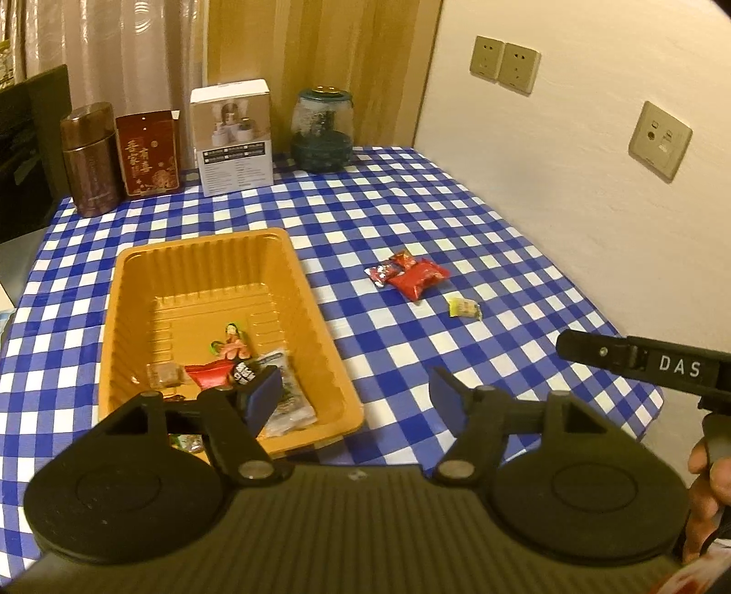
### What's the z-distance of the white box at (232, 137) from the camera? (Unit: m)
It's about 0.515 metres away.

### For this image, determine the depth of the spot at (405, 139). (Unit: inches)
32.5 inches or so.

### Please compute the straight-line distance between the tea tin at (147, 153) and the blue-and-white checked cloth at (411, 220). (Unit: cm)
roughly 49.0 centimetres

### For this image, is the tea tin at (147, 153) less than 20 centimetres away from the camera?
No.

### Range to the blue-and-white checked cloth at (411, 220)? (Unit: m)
0.578 metres.

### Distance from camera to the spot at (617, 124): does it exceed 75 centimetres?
No.

